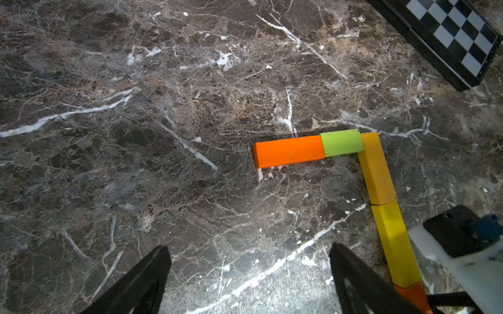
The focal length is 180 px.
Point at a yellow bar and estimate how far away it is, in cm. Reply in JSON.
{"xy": [400, 258], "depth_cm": 21.4}
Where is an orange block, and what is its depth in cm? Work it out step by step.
Location: (290, 151)
Endpoints: (287, 138), (290, 163)
Apparent span = sqrt((290 - 287)^2 + (163 - 138)^2) = 25 px
True span: about 2.9 cm
Distance from the camera = focal length * true span / apparent span = 180 * 2.9 / 25 = 20.9 cm
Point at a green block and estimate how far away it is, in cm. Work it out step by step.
Location: (341, 142)
Endpoints: (340, 131), (343, 154)
Apparent span = sqrt((343 - 340)^2 + (154 - 131)^2) = 23 px
True span: about 3.0 cm
Distance from the camera = focal length * true span / apparent span = 180 * 3.0 / 23 = 23.5 cm
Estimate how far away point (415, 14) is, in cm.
29.4
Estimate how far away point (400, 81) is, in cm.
29.6
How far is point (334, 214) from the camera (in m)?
0.226
